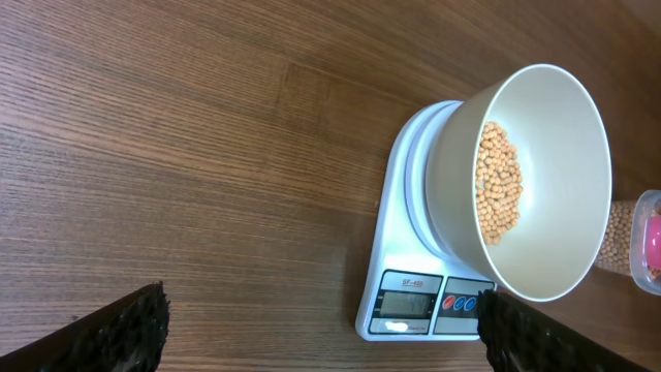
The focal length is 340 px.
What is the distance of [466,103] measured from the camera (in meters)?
0.225

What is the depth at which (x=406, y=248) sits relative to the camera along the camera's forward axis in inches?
10.79

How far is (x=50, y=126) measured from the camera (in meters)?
0.188

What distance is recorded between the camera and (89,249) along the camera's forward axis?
196mm

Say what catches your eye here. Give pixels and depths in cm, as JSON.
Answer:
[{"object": "round deep white bowl", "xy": [554, 155], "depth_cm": 29.6}]

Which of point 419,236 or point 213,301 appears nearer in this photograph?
point 213,301

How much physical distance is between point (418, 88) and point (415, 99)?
0.012 meters

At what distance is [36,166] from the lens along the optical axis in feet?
0.609

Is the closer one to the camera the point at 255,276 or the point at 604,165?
the point at 255,276

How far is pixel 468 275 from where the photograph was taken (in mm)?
308

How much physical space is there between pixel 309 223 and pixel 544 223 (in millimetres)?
210

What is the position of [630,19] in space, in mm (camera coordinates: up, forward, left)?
(248, 491, -441)

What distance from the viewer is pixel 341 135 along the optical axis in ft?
0.895

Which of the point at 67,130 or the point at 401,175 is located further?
the point at 401,175

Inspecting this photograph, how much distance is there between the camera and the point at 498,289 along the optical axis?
0.336 metres

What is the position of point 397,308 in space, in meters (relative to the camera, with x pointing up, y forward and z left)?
(-0.100, 0.276, -0.054)

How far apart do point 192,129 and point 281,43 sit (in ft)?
0.304

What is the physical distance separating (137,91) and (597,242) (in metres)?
0.350
